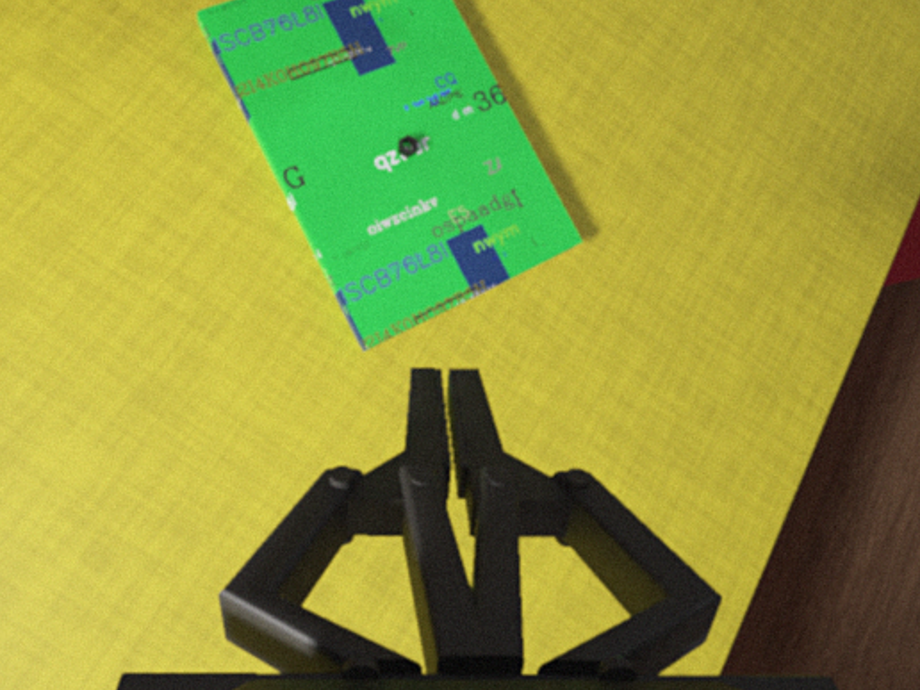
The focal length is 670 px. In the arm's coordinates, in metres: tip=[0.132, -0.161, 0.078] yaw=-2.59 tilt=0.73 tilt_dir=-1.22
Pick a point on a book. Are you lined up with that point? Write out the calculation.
Book: at (346, 120)
Spot straight below the gripper: (352, 410)
Error right in the image ≈ -0.009 m
Error up in the image ≈ 0.144 m
Image right, in the arm's axes = (cos(yaw), sin(yaw)) = (cos(-2.59), sin(-2.59)) = (-0.852, -0.524)
Image up, in the arm's axes = (-sin(yaw), cos(yaw)) = (0.524, -0.852)
Move = error right × image right + error up × image up = -0.009 × (-0.852, -0.524) + 0.144 × (0.524, -0.852) = (0.083, -0.118) m
Target = tip + move = (0.132, -0.161) + (0.083, -0.118) = (0.215, -0.279) m
Length of the move = √(0.083² + (-0.118)²) = 0.144 m
Lined up (within 0.02 m)? 0.144 ≥ 0.02, so no
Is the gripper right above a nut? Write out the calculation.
Nut: at (407, 139)
Spot straight below the gripper: (352, 410)
Error right in the image ≈ 0.021 m
Error up in the image ≈ 0.136 m
Image right, in the arm's axes = (cos(yaw), sin(yaw)) = (cos(-2.59), sin(-2.59)) = (-0.852, -0.524)
Image up, in the arm's axes = (-sin(yaw), cos(yaw)) = (0.524, -0.852)
Move = error right × image right + error up × image up = 0.021 × (-0.852, -0.524) + 0.136 × (0.524, -0.852) = (0.053, -0.127) m
Target = tip + move = (0.132, -0.161) + (0.053, -0.127) = (0.185, -0.288) m
Length of the move = √(0.053² + (-0.127)²) = 0.138 m
Lined up (within 0.02 m)? 0.138 ≥ 0.02, so no
